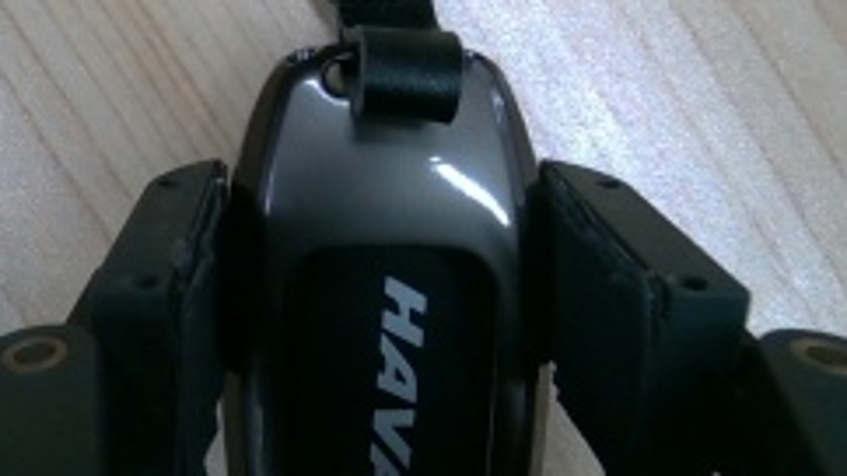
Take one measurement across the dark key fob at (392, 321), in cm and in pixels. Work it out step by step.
Real size ≈ 3.1 cm
Endpoints: (229, 321), (523, 321)
Size in pixels = 523 − 229 = 294 px
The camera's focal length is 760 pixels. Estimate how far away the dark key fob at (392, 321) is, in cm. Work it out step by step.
Distance from the camera = focal length × real size / size in pixels = 760 × 3.1 / 294 = 8.0 cm
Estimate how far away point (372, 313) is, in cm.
7.8
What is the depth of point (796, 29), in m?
0.107
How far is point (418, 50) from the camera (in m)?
0.071
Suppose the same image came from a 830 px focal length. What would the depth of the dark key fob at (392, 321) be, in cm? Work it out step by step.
Distance from the camera = focal length × real size / size in pixels = 830 × 3.1 / 294 = 8.8 cm
